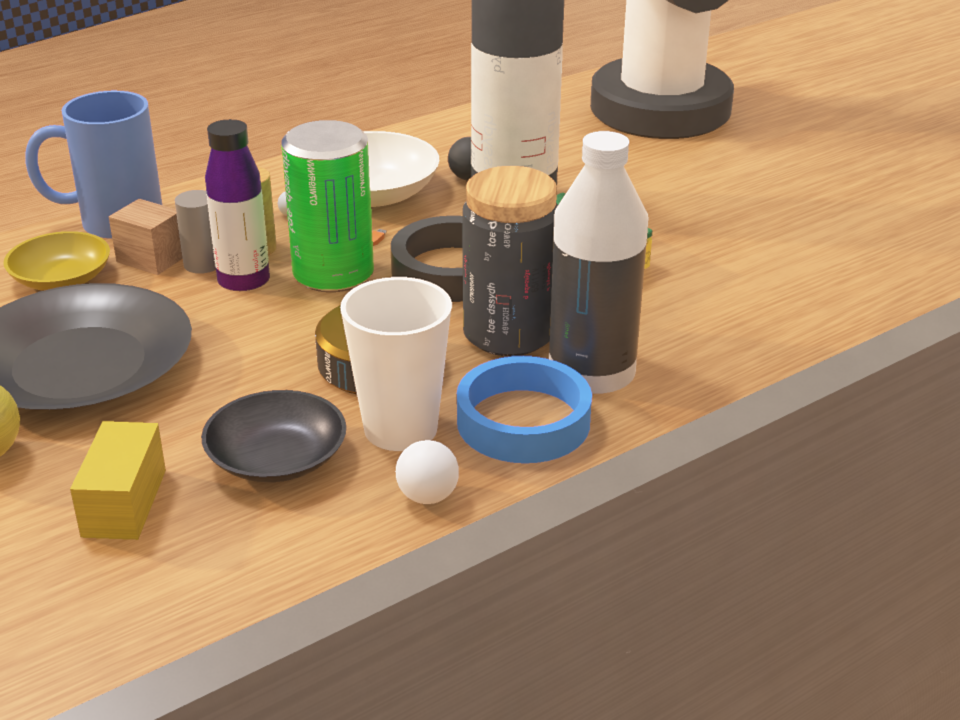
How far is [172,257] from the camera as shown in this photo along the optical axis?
3.589ft

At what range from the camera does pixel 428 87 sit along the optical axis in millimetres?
3815

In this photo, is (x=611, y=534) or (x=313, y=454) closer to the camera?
(x=611, y=534)

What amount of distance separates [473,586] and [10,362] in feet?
1.917

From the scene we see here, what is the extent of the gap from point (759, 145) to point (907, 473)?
0.686 meters

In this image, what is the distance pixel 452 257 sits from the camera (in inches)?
43.69

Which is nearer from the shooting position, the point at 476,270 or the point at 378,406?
the point at 378,406

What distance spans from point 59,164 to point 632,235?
2793 millimetres

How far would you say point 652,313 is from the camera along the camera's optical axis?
1.037m

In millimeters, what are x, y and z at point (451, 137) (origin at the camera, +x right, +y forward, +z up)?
(-28, 1309, 218)

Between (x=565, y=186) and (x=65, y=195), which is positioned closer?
(x=65, y=195)

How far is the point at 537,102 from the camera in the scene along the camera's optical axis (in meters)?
1.102

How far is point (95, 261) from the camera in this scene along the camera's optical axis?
3.567 ft

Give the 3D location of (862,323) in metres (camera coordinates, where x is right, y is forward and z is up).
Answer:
(0.294, 1.026, 0.028)

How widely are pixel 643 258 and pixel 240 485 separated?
12.17 inches

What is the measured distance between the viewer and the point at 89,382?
0.949 metres

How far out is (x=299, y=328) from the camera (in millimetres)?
1017
